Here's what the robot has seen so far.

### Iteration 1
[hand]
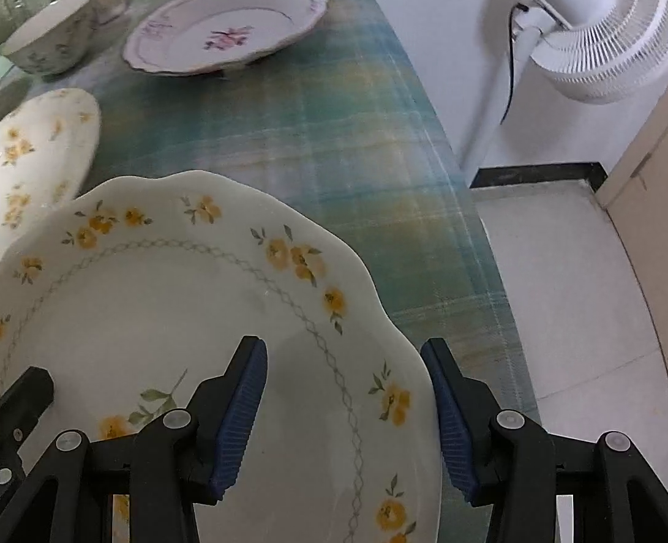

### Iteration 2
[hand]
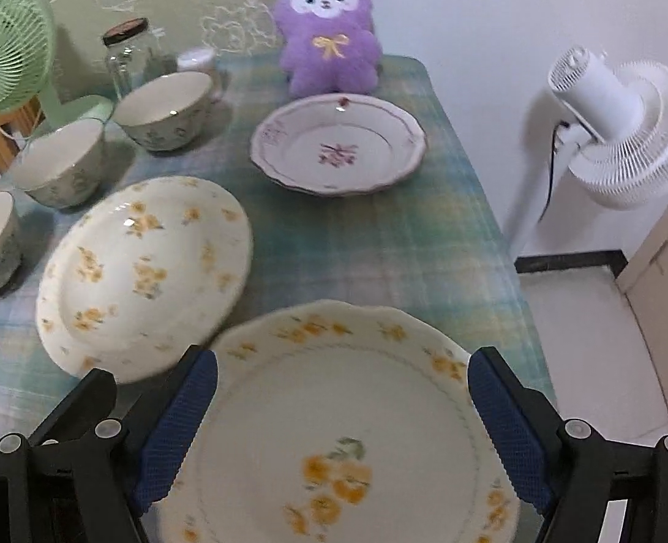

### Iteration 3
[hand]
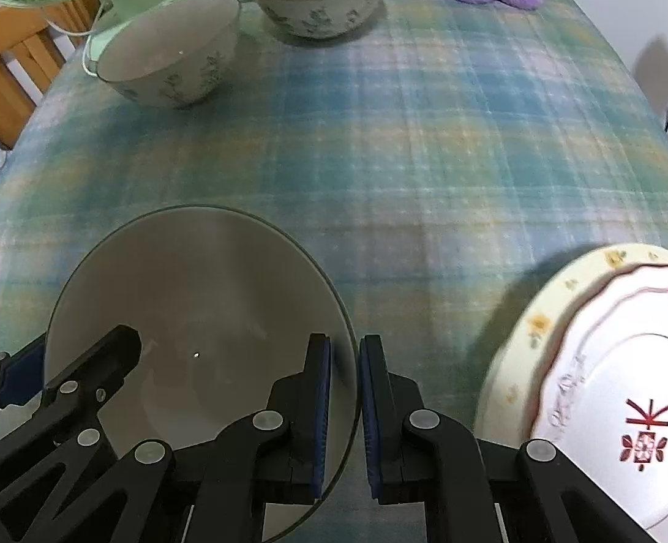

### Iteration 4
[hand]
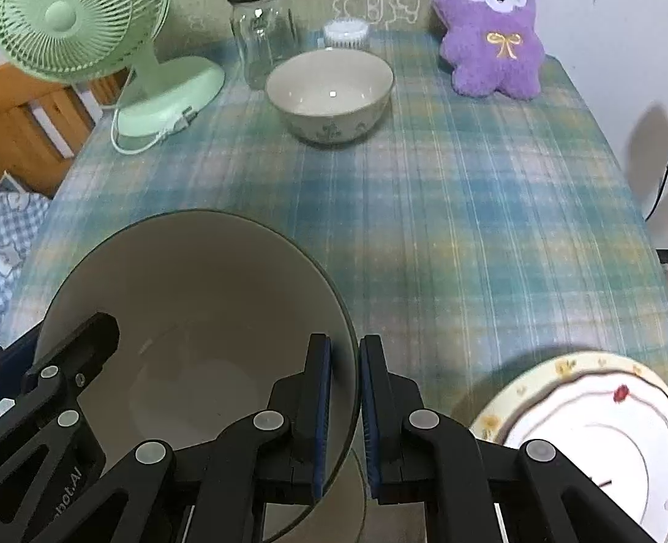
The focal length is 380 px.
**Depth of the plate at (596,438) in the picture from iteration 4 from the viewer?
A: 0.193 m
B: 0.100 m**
A

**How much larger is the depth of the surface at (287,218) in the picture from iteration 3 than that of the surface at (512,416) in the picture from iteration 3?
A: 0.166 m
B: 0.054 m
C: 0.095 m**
C

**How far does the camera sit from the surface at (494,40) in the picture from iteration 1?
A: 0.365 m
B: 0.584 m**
B

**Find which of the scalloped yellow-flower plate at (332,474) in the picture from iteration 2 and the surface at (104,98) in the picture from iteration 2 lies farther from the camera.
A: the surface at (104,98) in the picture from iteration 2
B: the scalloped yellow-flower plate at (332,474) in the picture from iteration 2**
A

